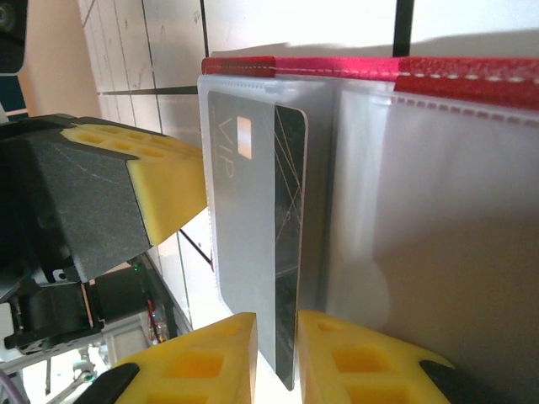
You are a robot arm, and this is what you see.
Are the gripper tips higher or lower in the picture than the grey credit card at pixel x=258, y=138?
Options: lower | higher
lower
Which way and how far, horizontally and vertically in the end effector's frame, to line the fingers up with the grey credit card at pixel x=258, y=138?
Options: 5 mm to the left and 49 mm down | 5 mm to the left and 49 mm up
5 mm to the left and 49 mm up
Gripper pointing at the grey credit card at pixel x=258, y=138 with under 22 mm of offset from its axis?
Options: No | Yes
No
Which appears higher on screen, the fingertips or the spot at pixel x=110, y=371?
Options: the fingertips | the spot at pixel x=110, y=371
the fingertips
